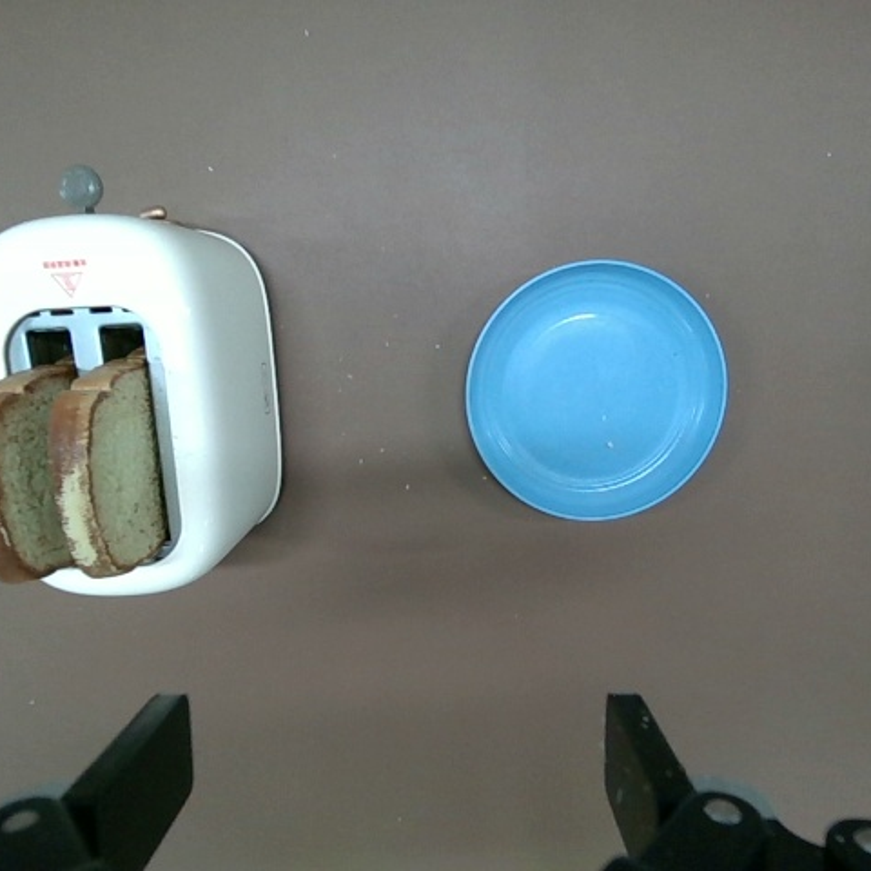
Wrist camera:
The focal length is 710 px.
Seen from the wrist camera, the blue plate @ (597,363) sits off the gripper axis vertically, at 9.0 centimetres up.
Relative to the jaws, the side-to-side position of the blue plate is 12.8 centimetres right.
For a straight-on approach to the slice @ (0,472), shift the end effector 20.3 centimetres left and 3.3 centimetres up.
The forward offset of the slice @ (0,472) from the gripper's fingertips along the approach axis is 17.4 centimetres.
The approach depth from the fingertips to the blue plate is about 39.1 centimetres.
